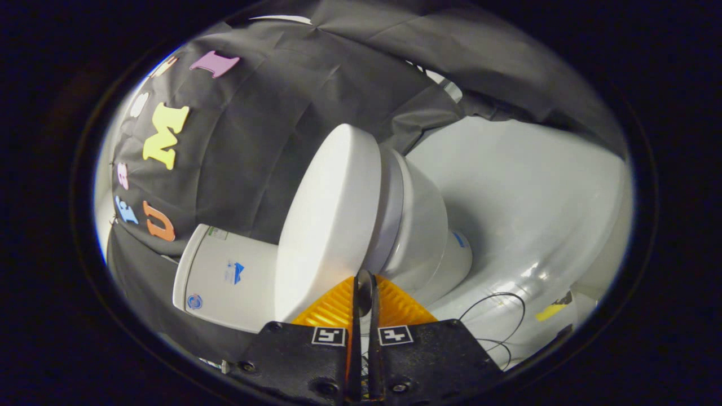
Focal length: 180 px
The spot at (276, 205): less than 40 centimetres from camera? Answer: no
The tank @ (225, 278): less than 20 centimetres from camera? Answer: no
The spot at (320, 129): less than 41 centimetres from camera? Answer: no
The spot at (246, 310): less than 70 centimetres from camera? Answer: yes
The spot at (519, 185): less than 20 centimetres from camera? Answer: no
